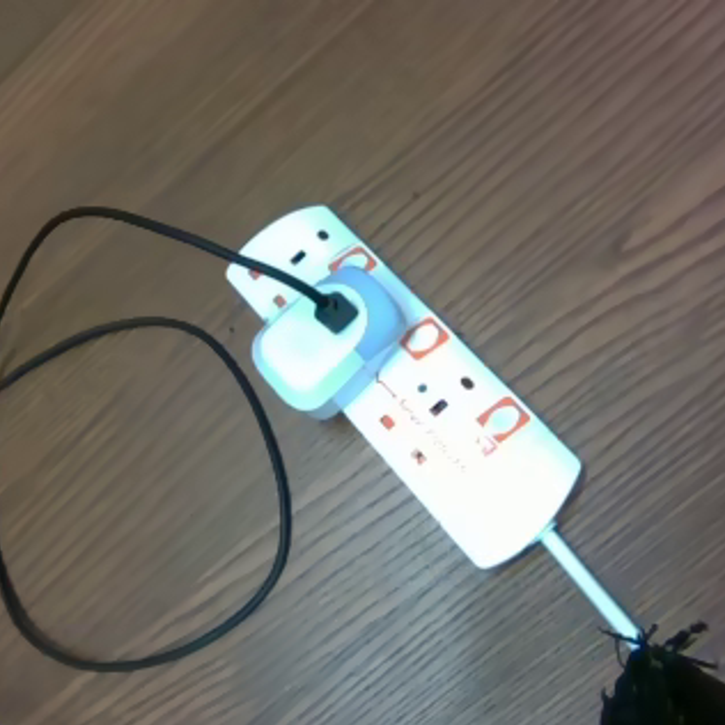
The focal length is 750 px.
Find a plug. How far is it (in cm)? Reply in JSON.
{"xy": [322, 347], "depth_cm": 34.0}
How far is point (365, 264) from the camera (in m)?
0.38
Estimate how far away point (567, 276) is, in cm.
36.5
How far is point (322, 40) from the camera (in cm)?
44.2
